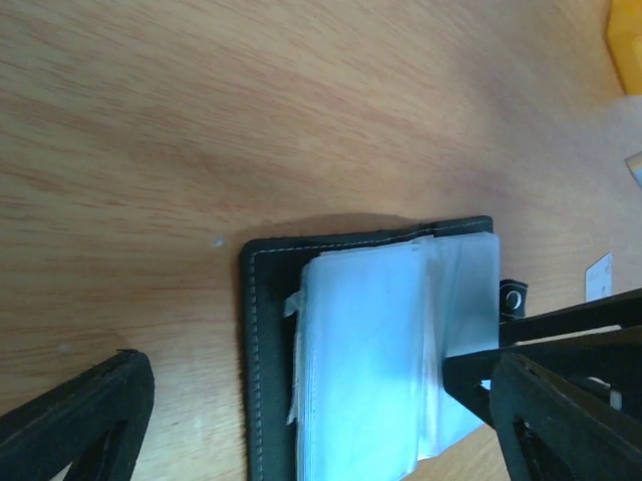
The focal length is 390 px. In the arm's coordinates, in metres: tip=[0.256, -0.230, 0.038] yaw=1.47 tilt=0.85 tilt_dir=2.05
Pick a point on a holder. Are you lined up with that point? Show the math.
Holder: pixel (263, 331)
Spot straight below the gripper: (254, 348)
Gap right in the picture ≈ 0.002 m
Gap up in the picture ≈ 0.005 m
Picture right, in the arm's axes = (cos(yaw), sin(yaw)) = (cos(1.47), sin(1.47)) = (0.101, 0.995)
Picture up, in the arm's axes = (-sin(yaw), cos(yaw)) = (-0.995, 0.101)
Move = gap right × picture right + gap up × picture up = 0.002 × (0.101, 0.995) + 0.005 × (-0.995, 0.101) = (-0.005, 0.002) m
New position = tip + move = (0.256, -0.230) + (-0.005, 0.002) = (0.251, -0.228) m
Length of the move = √((-0.005)² + 0.002²) = 0.005 m
Lined up (within 0.02 m)? 0.005 < 0.02, so yes
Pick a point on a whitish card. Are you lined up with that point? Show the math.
Whitish card: pixel (599, 275)
Spot straight below the gripper: (254, 348)
Gap right in the picture ≈ 0.386 m
Gap up in the picture ≈ -0.007 m (measured in the arm's xy plane; from this camera angle, the point appears above the landing spot)
Picture right, in the arm's axes = (cos(yaw), sin(yaw)) = (cos(1.47), sin(1.47)) = (0.101, 0.995)
Picture up, in the arm's axes = (-sin(yaw), cos(yaw)) = (-0.995, 0.101)
Move = gap right × picture right + gap up × picture up = 0.386 × (0.101, 0.995) + (-0.007) × (-0.995, 0.101) = (0.046, 0.383) m
New position = tip + move = (0.256, -0.230) + (0.046, 0.383) = (0.302, 0.153) m
Length of the move = √(0.046² + 0.383²) = 0.386 m
Lined up (within 0.02 m)? 0.386 ≥ 0.02, so no
